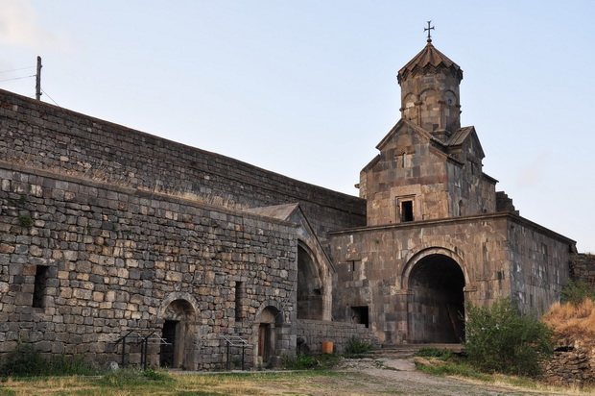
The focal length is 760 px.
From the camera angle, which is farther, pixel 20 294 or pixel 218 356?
pixel 218 356

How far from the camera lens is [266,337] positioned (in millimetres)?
19062

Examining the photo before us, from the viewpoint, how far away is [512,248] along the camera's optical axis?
23422 millimetres

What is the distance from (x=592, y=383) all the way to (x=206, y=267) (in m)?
10.6

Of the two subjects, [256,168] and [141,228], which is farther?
[256,168]

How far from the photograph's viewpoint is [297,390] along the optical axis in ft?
43.1

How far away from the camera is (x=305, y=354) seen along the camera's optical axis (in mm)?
20203

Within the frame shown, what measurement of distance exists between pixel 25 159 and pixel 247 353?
712 centimetres

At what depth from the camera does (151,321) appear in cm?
1588

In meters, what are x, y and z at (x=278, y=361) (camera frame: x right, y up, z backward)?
(-0.46, -4.02, -18.75)

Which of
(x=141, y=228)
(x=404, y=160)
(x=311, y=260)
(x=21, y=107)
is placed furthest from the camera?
(x=404, y=160)

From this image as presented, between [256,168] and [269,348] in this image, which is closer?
[269,348]

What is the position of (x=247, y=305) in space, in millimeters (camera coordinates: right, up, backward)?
(-1200, -2548, -18156)

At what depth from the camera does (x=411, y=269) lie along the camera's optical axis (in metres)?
25.2

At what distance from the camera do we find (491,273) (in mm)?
23344

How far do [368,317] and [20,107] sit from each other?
13146 mm

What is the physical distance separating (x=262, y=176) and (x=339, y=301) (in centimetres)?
508

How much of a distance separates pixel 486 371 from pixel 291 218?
660 cm

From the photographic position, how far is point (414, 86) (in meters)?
30.0

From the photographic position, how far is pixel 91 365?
14516 mm

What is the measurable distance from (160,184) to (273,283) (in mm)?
5320

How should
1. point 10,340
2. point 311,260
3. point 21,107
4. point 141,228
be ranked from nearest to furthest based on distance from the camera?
1. point 10,340
2. point 141,228
3. point 21,107
4. point 311,260

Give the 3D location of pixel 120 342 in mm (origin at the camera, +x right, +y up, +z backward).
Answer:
(-3529, -2879, -15195)
